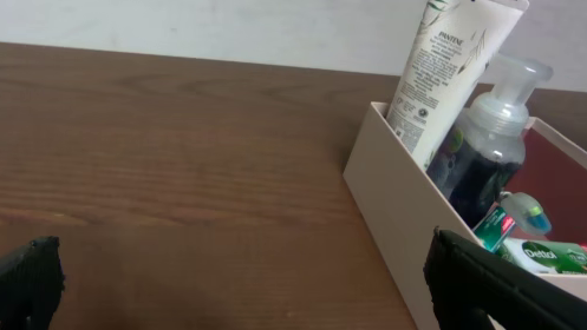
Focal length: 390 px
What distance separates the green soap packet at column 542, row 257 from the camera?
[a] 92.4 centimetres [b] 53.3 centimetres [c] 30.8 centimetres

c

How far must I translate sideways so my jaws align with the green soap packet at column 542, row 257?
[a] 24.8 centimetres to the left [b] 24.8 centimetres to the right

b

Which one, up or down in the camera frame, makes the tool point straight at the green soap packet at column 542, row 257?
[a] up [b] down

b

